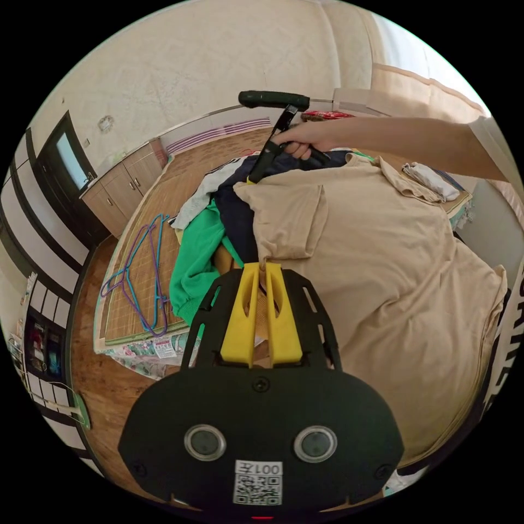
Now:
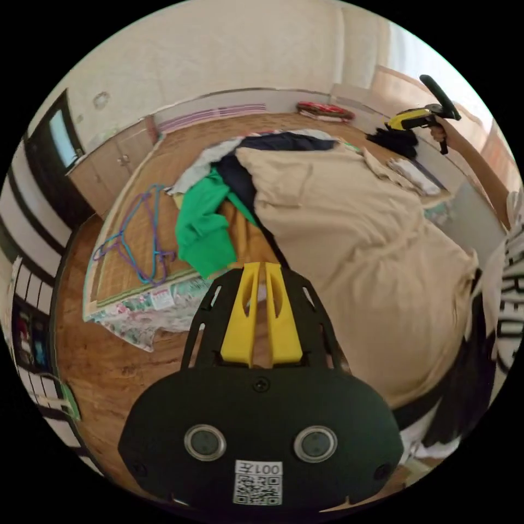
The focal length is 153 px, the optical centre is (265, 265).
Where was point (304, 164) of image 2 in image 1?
[314, 188]
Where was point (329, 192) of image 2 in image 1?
[346, 228]
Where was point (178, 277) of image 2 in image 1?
[179, 329]
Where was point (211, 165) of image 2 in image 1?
[210, 195]
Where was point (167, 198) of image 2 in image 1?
[171, 231]
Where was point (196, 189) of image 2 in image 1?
[192, 228]
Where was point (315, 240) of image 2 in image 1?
[329, 301]
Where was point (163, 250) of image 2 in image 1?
[164, 295]
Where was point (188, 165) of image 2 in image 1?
[191, 193]
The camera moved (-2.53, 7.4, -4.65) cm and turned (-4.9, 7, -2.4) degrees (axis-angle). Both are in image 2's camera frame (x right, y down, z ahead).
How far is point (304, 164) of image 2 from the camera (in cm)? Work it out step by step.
In image 1: (314, 188)
Lens distortion: too large to triangulate
Depth: about 34.0 cm
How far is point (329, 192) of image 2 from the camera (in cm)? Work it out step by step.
In image 1: (346, 228)
Lens distortion: too large to triangulate
Depth: about 27.6 cm
